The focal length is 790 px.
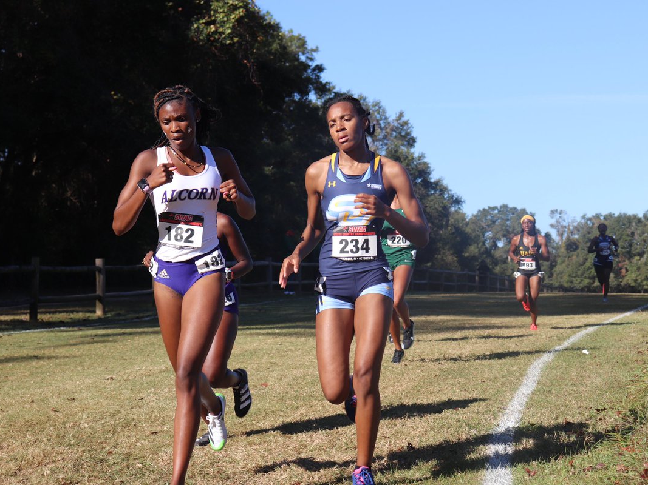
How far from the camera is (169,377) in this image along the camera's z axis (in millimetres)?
8462

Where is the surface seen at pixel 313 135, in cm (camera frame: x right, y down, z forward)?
(-65, -632, 4668)

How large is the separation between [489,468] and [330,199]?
6.15ft

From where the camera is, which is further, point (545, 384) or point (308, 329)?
point (308, 329)

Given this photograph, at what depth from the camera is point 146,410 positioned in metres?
6.66

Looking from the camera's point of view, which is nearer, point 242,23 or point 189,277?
point 189,277

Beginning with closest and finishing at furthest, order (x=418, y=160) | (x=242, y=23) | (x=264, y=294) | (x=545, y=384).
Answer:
(x=545, y=384) < (x=242, y=23) < (x=264, y=294) < (x=418, y=160)

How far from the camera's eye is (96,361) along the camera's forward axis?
32.9ft

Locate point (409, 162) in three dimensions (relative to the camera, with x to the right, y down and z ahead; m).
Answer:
(7.43, -6.93, 68.90)

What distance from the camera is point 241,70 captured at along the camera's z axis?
2605 cm

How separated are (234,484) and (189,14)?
877 inches

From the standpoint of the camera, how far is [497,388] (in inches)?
298

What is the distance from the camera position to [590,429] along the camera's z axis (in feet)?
18.6

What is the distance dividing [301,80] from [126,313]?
12.8 meters

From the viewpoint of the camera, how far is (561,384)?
767 cm

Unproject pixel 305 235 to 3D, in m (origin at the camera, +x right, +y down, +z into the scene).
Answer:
(-0.12, -0.05, 5.18)

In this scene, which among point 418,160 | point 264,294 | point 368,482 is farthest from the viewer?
point 418,160

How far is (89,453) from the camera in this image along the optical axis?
5222mm

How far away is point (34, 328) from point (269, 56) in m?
17.3

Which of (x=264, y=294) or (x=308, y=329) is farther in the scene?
(x=264, y=294)

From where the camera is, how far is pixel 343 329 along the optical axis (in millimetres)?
4753

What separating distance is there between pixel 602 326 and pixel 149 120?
15.0 m

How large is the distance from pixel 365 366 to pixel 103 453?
6.55ft
